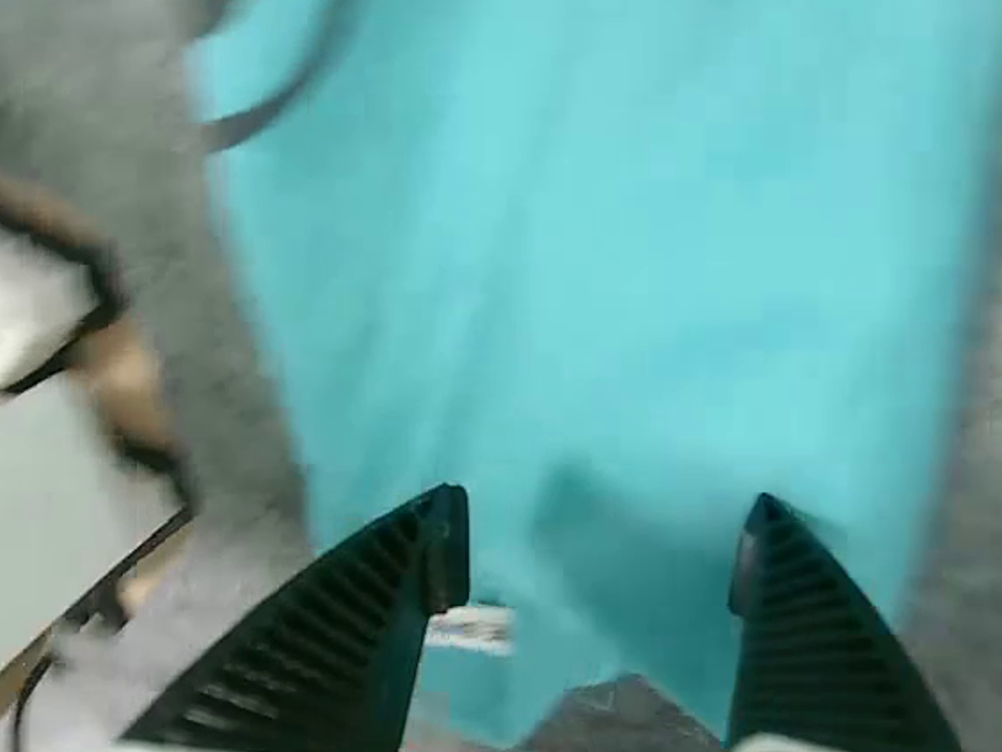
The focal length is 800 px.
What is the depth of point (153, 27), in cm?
14.8
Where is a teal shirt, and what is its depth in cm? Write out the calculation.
Position in the image: (613, 272)
Edges: (263, 348), (956, 348)
Apparent size = 956 - 263 = 693 px
True size ~ 13.3 cm
Depth = focal length * true size / apparent size = 800 * 13.3 / 693 = 15.4 cm
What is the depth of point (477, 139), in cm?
13.8
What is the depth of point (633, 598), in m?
0.174
